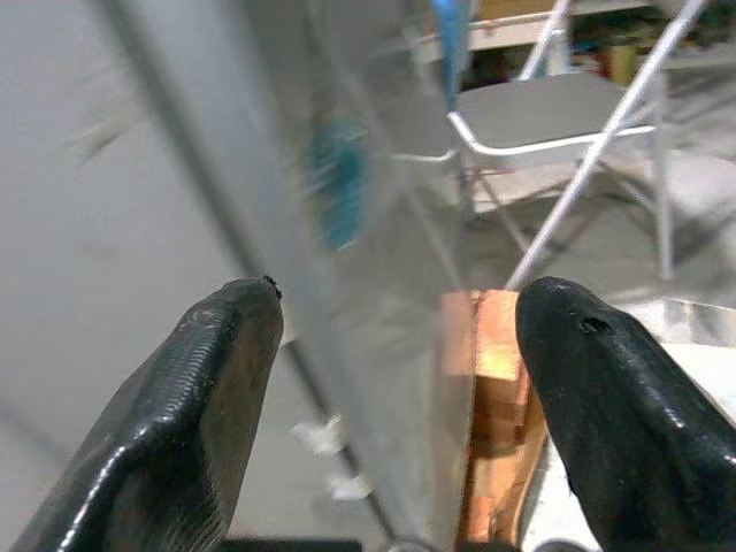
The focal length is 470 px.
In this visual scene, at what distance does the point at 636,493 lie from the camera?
0.202 ft

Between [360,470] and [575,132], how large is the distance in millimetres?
746

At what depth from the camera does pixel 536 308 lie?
0.316 feet

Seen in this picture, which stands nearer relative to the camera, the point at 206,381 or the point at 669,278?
the point at 206,381

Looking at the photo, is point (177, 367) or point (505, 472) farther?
point (505, 472)

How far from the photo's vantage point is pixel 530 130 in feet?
2.944

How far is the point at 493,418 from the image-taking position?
81.4cm

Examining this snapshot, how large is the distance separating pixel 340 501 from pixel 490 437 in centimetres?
49.8

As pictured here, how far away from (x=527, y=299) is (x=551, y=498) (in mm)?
814

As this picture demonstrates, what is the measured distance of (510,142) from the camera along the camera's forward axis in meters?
0.877

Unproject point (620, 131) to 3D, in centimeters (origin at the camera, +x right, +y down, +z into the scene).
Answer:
(45.4, -26.6, 84.2)

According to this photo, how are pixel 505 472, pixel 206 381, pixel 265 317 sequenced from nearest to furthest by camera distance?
pixel 206 381
pixel 265 317
pixel 505 472

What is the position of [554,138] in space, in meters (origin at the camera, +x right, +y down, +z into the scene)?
(0.340, -0.258, 0.858)

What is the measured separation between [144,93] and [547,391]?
0.196 metres

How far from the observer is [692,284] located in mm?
1015

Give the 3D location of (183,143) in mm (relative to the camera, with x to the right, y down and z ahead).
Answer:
(-85, -61, 210)

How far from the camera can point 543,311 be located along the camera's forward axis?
9.3cm

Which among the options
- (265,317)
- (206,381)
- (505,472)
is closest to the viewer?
(206,381)

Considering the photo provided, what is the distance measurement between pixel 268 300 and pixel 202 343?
26 mm

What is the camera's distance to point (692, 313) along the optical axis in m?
0.960

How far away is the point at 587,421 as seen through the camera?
0.072 meters

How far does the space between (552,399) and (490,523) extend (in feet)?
2.457
